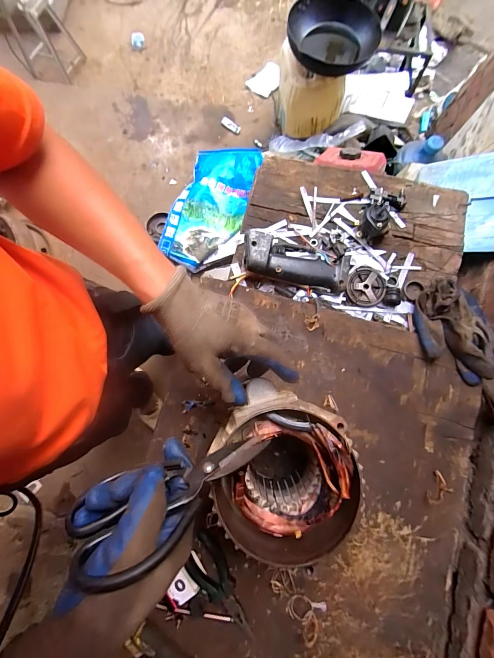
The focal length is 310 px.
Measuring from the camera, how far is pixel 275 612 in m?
0.462

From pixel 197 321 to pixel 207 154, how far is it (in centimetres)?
131.4

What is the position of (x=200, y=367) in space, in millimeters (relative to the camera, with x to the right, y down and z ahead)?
(-46, 36, 304)

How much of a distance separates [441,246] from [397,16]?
119.5cm

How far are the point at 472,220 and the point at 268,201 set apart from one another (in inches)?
24.26

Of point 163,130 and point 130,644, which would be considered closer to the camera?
point 130,644

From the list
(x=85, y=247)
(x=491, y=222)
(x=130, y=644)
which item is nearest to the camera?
(x=85, y=247)

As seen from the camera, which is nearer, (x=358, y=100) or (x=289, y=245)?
(x=289, y=245)

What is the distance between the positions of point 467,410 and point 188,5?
8.191ft

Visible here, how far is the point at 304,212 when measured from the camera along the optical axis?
0.548 meters

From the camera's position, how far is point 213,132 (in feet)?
4.861

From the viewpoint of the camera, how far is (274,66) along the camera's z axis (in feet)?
5.297

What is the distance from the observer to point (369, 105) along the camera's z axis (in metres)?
1.227

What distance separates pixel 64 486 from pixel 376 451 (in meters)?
1.281

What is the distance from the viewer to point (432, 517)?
481mm

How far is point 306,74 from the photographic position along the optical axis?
1070 millimetres

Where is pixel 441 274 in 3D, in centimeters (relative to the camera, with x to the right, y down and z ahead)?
(32.5, -9.4, 52.9)

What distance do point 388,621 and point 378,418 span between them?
27.7 centimetres

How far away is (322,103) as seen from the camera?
1147 millimetres

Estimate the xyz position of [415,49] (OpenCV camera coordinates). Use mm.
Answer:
(746, -1247, 1349)

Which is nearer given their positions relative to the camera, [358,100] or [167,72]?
[358,100]

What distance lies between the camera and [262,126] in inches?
56.35

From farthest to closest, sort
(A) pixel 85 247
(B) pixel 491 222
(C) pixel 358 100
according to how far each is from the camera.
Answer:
(C) pixel 358 100 > (B) pixel 491 222 > (A) pixel 85 247
